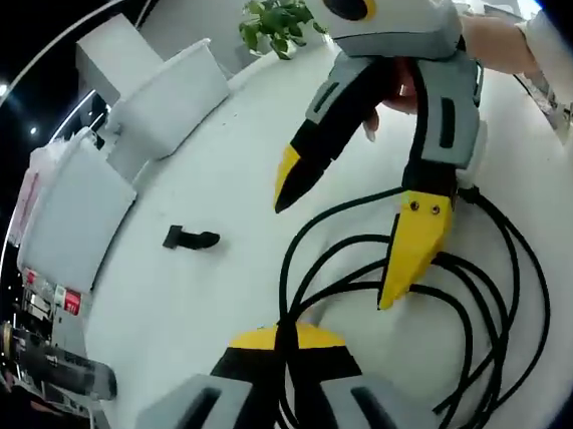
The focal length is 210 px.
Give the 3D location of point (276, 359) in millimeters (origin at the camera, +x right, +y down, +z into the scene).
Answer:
(-4, 56, 68)

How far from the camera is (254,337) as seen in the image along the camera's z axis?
0.275 feet

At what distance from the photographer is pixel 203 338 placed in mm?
157

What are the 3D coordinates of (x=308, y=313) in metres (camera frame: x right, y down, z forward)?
(0.015, 0.067, 0.132)

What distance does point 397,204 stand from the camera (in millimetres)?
145

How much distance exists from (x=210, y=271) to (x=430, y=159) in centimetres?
20.4

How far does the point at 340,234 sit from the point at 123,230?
56.6 cm

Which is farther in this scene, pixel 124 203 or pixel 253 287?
pixel 124 203

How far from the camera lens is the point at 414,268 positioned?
7.2cm

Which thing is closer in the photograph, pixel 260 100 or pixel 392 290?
pixel 392 290

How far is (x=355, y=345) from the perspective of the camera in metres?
0.105

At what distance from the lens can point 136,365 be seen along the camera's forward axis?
0.559 feet

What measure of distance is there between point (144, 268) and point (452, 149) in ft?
1.256

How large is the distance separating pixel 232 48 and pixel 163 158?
2736 mm

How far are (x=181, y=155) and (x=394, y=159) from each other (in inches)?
19.77

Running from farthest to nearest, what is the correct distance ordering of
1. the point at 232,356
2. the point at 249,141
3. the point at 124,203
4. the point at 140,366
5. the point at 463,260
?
the point at 124,203, the point at 249,141, the point at 140,366, the point at 463,260, the point at 232,356

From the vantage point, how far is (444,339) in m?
0.080

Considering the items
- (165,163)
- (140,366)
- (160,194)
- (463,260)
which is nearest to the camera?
(463,260)

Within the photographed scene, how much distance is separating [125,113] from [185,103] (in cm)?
18.8

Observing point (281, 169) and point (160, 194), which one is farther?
point (160, 194)

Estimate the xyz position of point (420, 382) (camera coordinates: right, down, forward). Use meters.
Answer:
(0.076, 0.094, 0.072)

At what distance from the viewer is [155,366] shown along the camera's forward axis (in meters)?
0.159

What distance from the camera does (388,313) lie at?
108mm
